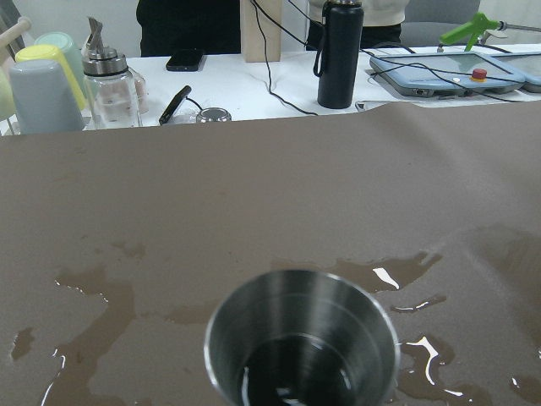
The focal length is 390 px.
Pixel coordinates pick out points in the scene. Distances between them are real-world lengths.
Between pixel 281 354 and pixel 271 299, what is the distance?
1.19 inches

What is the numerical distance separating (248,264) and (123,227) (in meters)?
0.108

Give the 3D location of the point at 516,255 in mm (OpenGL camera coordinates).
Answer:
(184, -38, -295)

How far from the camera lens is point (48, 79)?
0.457m

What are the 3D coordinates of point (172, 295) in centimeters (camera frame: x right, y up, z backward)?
(-6.4, -5.9, -25.6)

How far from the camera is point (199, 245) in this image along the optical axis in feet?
0.972

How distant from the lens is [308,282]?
0.198 m

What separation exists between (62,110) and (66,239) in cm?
25.0

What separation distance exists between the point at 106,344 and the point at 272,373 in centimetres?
9.9

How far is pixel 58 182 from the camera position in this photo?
0.362 metres

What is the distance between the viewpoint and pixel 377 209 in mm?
338

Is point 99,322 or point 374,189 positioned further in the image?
point 374,189

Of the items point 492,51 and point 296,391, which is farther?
point 492,51

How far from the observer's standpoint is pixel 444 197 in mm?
356

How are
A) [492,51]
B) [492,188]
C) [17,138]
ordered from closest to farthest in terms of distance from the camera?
[492,188] < [17,138] < [492,51]

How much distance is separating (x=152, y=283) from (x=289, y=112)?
571 millimetres

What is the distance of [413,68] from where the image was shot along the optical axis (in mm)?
915

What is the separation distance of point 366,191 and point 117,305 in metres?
0.230

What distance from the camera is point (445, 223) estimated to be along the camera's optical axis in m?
0.325

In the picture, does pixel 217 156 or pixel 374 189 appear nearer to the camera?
pixel 374 189

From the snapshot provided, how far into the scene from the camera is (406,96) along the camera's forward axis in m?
0.853

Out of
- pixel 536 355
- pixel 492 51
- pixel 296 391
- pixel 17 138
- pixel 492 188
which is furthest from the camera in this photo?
pixel 492 51

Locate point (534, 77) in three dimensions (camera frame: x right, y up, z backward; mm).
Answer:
(595, 289, -883)
